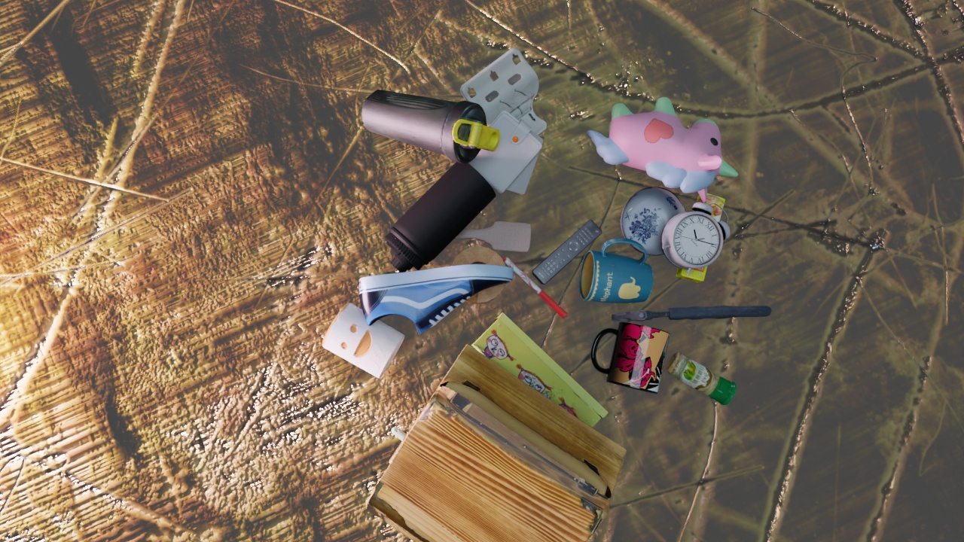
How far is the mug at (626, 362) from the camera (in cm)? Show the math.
Edges: (591, 346), (663, 362)
Physical size parallel to the image plane ≈ 11.9 cm
Size in pixels = sqrt((663 - 591)^2 + (362 - 346)^2) = 74 px
Focal length ≈ 690 px
Distance from the camera = focal length * physical size / size in pixels = 690 * 11.9 / 74 = 111.0 cm
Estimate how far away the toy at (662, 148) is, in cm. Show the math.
Edges: (610, 123), (738, 175)
Physical size parallel to the image plane ≈ 22.5 cm
Size in pixels = sqrt((738 - 610)^2 + (175 - 123)^2) = 138 px
Distance from the camera = focal length * physical size / size in pixels = 690 * 22.5 / 138 = 112.5 cm
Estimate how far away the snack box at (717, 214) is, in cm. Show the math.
Edges: (713, 194), (689, 280)
Physical size parallel to the image plane ≈ 15.0 cm
Size in pixels = sqrt((713 - 689)^2 + (280 - 194)^2) = 89 px
Distance from the camera = focal length * physical size / size in pixels = 690 * 15.0 / 89 = 116.3 cm
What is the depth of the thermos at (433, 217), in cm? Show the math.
Edges: (480, 174), (392, 263)
Physical size parallel to the image plane ≈ 20.4 cm
Size in pixels = sqrt((480 - 392)^2 + (263 - 174)^2) = 125 px
Distance from the camera = focal length * physical size / size in pixels = 690 * 20.4 / 125 = 112.6 cm
